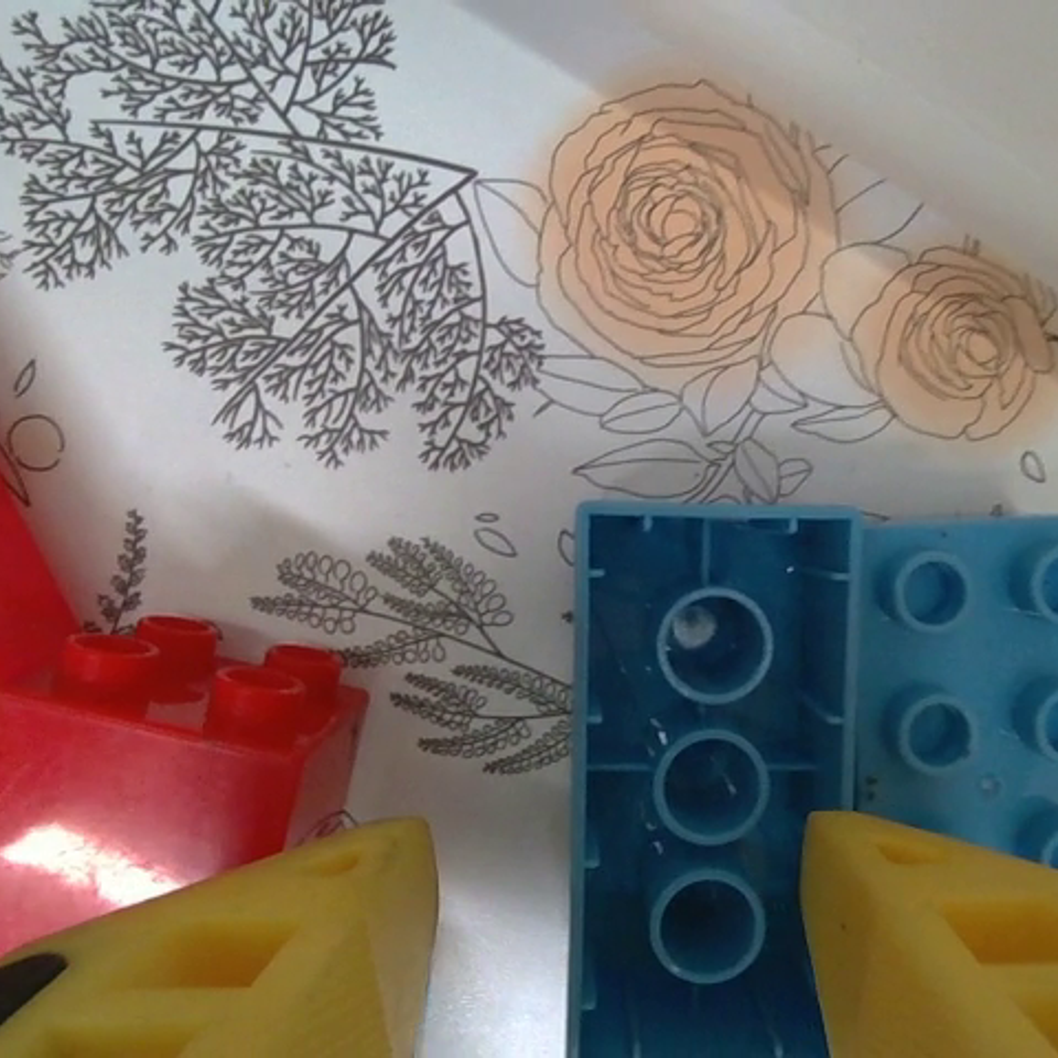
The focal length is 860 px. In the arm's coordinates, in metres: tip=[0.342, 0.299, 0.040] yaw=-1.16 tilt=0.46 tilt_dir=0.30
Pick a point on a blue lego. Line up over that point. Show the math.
Blue lego: at (783, 662)
Going straight down, the gripper lands at: (616, 831)
Gap right in the picture ≈ 0.020 m
Gap up in the picture ≈ 0.019 m
Picture right, in the arm's axes = (cos(yaw), sin(yaw)) = (cos(-1.16), sin(-1.16)) = (0.399, -0.917)
Picture up, in the arm's axes = (-sin(yaw), cos(yaw)) = (0.917, 0.399)
Move = gap right · picture right + gap up · picture up = 0.020 · (0.399, -0.917) + 0.019 · (0.917, 0.399) = (0.025, -0.011) m
Goal = tip + move = (0.342, 0.299) + (0.025, -0.011) = (0.367, 0.288) m
Length of the move = √(0.025² + (-0.011)²) = 0.027 m
Lined up before the move (within 0.02 m)? 0.027 ≥ 0.02, so no
